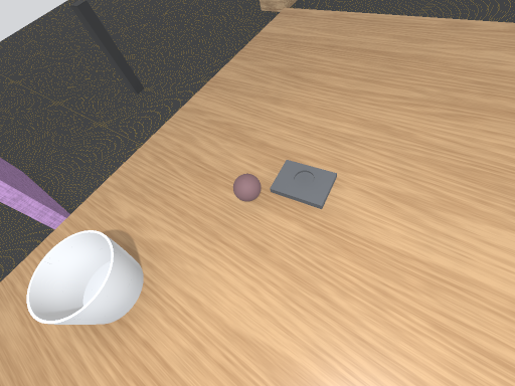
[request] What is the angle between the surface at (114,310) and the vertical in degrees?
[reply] 8
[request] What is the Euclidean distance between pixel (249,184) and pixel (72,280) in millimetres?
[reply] 265
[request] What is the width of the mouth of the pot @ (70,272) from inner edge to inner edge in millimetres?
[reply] 98
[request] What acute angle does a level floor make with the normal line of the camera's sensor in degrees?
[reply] 55
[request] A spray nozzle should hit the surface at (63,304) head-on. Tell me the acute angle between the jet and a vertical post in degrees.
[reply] 83
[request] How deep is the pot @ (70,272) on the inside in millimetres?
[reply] 70
